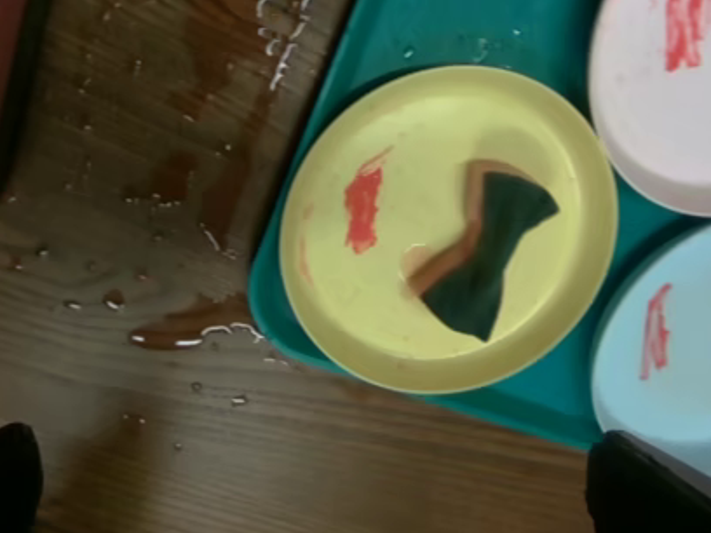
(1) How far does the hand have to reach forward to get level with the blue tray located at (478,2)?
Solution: 24 cm
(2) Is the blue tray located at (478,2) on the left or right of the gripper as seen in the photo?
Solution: right
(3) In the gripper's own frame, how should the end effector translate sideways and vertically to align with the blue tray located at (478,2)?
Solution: 8 cm to the right; 6 cm up
